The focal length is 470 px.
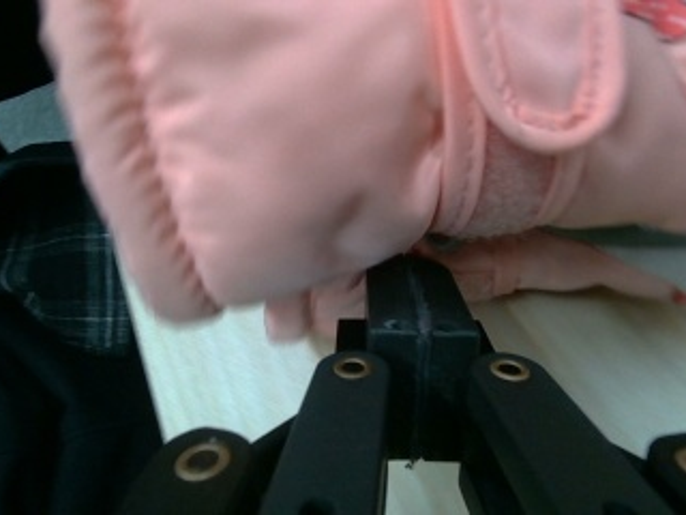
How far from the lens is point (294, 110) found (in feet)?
0.24

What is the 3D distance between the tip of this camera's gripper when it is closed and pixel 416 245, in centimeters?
1.1

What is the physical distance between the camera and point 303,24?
0.239ft

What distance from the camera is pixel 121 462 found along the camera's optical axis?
246 mm

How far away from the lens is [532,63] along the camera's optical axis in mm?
72

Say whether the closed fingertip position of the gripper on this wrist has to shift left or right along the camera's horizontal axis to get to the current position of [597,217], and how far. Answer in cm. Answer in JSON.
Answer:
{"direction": "right", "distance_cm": 3.9}

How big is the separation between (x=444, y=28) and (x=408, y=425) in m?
0.07

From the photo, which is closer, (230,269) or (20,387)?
(230,269)

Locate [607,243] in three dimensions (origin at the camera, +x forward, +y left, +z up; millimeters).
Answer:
(116, -68, 4)

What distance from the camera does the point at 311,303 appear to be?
0.12 metres

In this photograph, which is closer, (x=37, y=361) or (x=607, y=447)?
(x=607, y=447)

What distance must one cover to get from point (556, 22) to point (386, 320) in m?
0.06

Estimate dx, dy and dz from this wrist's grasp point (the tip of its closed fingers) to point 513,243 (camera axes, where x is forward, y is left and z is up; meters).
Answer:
(0.007, -0.032, 0.010)

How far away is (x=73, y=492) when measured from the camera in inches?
9.12

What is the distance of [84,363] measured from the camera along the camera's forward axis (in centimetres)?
27.0

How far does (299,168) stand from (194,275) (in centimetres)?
2.9

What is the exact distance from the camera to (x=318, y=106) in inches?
2.92

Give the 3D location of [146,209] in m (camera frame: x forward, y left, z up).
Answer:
(0.082, 0.034, 0.008)

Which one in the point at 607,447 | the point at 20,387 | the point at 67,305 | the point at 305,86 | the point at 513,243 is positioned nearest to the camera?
the point at 607,447

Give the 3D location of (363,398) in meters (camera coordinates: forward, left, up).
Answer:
(0.064, -0.003, -0.019)

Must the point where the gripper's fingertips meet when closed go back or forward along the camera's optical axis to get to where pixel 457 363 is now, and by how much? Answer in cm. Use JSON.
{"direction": "back", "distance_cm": 3.7}

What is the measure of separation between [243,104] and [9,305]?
27.2cm

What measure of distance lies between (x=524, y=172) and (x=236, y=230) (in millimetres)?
51

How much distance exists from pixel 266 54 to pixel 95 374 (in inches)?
9.96

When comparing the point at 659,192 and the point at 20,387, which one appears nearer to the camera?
the point at 659,192

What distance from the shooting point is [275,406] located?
11.5 centimetres

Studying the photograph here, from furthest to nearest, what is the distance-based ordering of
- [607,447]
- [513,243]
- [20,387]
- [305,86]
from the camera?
[20,387] > [513,243] > [305,86] > [607,447]
